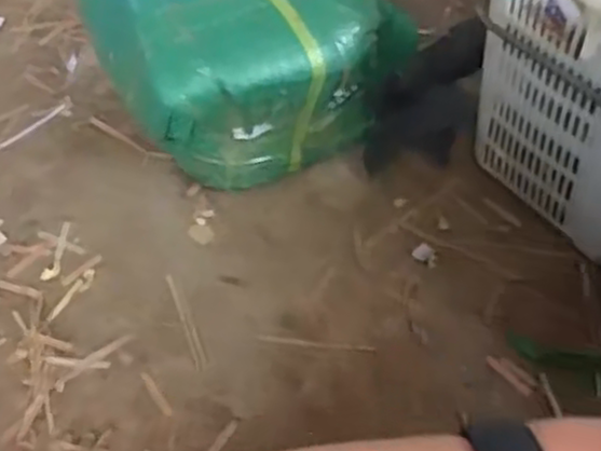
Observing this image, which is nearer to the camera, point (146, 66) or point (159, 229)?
point (146, 66)

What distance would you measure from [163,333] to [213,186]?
0.20 m

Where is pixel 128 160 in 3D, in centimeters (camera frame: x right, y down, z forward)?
(-23.0, -8.7, 105.1)

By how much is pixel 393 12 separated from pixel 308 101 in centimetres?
13.9

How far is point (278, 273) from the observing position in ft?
3.07

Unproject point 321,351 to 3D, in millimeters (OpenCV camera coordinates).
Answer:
(21, 133, 857)

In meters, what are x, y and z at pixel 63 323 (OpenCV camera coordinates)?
(-0.270, 0.111, 0.898)

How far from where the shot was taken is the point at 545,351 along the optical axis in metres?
0.87

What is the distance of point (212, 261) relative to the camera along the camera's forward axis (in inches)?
37.58

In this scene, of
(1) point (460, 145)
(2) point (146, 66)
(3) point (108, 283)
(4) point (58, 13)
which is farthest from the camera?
(4) point (58, 13)

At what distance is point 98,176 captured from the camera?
1.04 meters

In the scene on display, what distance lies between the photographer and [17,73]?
3.783 ft

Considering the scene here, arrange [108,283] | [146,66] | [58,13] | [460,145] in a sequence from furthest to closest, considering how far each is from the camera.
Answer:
1. [58,13]
2. [460,145]
3. [108,283]
4. [146,66]

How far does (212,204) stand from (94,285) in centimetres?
17.9

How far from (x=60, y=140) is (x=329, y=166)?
0.37 m

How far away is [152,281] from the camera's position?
0.94 meters

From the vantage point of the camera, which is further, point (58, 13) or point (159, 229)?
point (58, 13)

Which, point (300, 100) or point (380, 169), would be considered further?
point (380, 169)

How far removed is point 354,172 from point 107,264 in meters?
0.34

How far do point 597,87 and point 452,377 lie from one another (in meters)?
0.31

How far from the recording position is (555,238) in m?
0.94

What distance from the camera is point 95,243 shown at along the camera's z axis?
97.1 centimetres

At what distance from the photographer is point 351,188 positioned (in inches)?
39.96
